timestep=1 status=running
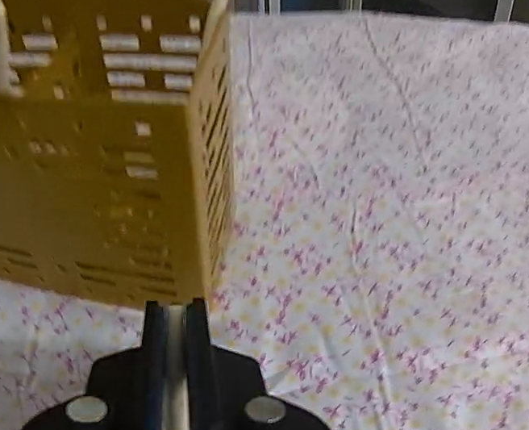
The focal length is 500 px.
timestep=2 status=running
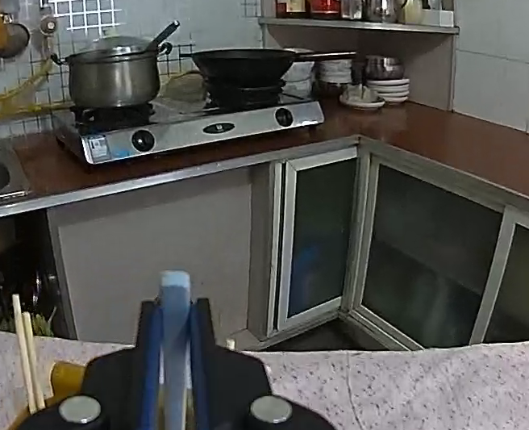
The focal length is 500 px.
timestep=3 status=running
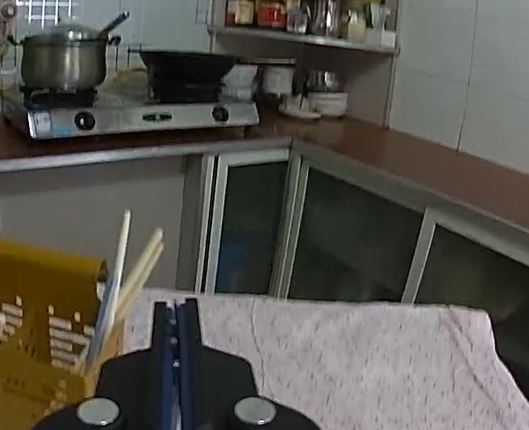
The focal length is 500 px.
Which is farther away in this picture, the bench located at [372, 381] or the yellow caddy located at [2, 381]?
The bench
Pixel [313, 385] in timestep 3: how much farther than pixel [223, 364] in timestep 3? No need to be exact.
~39 cm
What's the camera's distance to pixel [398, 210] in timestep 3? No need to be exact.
~131 cm
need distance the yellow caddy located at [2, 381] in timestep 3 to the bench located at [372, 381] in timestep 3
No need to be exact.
~37 cm
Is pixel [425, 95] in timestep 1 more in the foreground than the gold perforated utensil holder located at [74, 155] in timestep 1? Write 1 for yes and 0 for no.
0
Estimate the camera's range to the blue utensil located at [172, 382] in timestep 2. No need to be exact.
~11 cm
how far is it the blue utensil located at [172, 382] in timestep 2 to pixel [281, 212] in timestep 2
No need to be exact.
~128 cm
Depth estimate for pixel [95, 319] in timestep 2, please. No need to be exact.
~119 cm
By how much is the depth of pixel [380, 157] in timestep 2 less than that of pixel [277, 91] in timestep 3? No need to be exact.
57 cm
